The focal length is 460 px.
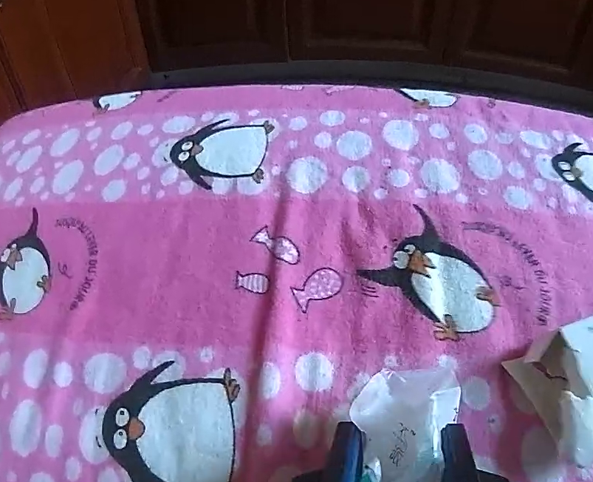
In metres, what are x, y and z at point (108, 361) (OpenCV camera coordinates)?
(-0.072, 0.041, 0.158)

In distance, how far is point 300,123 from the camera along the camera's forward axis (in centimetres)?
23.3

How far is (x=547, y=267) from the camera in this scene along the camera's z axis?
16.6cm

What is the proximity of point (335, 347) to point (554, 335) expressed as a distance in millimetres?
75

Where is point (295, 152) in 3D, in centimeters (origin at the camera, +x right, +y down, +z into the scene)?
(-0.1, -4.2, 21.8)

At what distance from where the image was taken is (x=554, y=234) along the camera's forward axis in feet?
0.577

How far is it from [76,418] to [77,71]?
0.932 meters

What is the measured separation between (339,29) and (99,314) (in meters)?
1.073

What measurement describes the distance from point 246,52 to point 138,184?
1.044m

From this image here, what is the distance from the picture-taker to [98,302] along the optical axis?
0.574 feet

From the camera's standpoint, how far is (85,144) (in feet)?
0.796

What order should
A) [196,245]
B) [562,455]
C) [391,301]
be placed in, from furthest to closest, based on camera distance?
1. [196,245]
2. [391,301]
3. [562,455]

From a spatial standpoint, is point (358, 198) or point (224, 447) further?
point (358, 198)

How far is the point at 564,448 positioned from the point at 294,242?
12.5 cm

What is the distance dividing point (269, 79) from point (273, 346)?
3.787 ft

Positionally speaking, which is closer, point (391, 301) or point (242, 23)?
point (391, 301)

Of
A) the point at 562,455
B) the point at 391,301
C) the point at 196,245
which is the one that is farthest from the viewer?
the point at 196,245

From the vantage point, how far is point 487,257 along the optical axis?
0.171m

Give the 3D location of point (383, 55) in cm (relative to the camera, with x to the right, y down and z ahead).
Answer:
(20.1, -49.0, 111.3)

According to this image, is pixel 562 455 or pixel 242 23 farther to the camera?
pixel 242 23

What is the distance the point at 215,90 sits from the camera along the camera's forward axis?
0.865ft

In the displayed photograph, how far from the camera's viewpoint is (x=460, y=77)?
1125mm

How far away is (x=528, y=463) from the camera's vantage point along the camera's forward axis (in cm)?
11.9
